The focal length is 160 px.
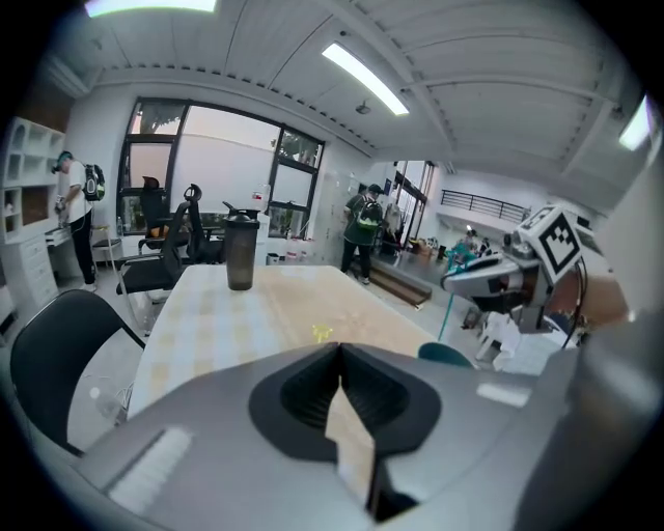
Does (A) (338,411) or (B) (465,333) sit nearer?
(A) (338,411)

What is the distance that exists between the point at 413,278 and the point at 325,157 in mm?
2966

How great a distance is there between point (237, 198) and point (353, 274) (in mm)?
2524

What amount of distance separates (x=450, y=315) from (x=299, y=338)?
2.831 m

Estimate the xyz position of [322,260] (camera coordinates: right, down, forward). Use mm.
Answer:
(-288, -103, 3027)

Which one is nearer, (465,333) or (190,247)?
(190,247)

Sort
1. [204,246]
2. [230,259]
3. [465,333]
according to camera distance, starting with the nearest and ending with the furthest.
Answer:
[230,259] < [204,246] < [465,333]

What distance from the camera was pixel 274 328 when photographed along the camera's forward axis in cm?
29.6

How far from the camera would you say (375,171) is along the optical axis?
3.589m

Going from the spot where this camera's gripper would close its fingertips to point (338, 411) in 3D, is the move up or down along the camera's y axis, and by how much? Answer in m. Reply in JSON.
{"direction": "down", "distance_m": 0.156}

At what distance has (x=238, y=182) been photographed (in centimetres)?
223.3

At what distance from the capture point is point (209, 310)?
281 millimetres

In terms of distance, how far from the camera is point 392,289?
8.424ft

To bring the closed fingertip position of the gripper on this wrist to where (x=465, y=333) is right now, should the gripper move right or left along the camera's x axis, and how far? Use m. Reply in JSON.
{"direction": "right", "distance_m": 1.843}

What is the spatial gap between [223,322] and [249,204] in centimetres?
288.1

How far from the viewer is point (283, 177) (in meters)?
2.673

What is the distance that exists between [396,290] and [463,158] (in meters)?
2.659

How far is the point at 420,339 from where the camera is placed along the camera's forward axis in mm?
350

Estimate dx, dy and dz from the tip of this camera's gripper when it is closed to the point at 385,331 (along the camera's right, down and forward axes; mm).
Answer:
(112, 108, 253)

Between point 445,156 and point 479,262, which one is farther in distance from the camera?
point 445,156

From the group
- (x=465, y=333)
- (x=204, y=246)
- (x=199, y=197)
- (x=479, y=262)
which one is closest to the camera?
(x=479, y=262)

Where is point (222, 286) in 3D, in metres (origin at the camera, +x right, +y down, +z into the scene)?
(-0.318, 0.057, 0.379)

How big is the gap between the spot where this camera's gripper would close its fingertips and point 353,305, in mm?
350

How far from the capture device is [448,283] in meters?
0.189

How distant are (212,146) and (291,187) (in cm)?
157.5

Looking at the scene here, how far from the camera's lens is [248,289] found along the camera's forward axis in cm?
40.2

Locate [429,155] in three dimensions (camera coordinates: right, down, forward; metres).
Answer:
(1.779, -2.157, 2.410)
